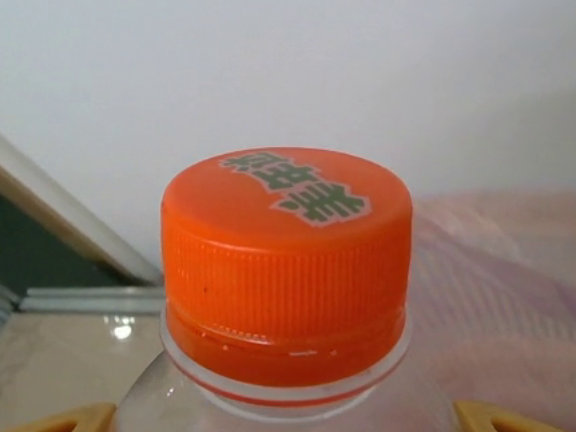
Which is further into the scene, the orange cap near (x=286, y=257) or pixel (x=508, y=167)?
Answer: pixel (x=508, y=167)
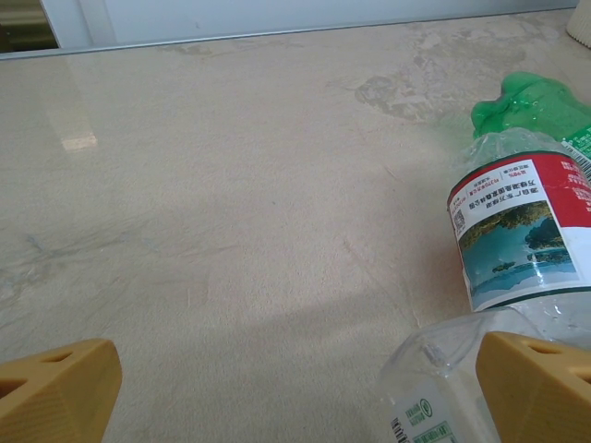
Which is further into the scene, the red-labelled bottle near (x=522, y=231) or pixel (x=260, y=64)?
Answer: pixel (x=260, y=64)
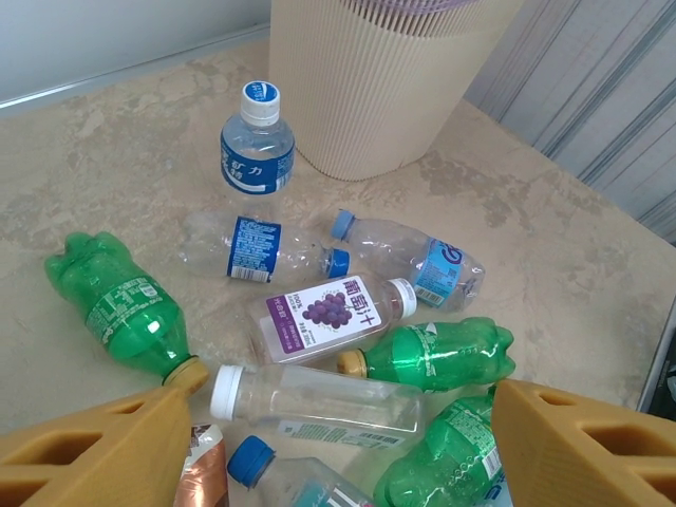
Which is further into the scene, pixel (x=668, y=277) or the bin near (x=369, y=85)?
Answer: pixel (x=668, y=277)
